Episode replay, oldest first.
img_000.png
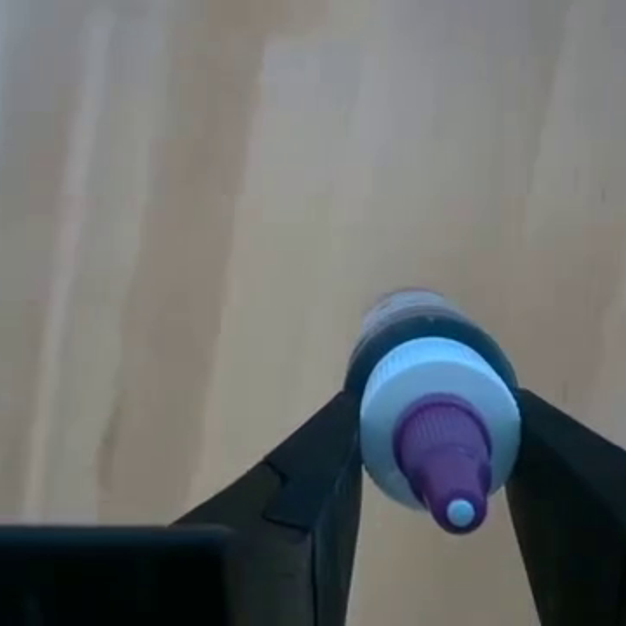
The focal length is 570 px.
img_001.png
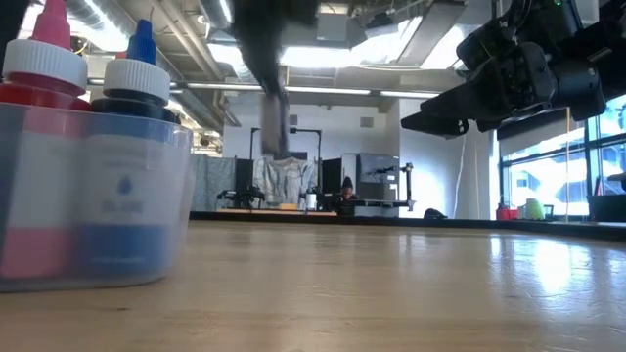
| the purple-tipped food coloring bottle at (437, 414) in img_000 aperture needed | 3.6 cm |
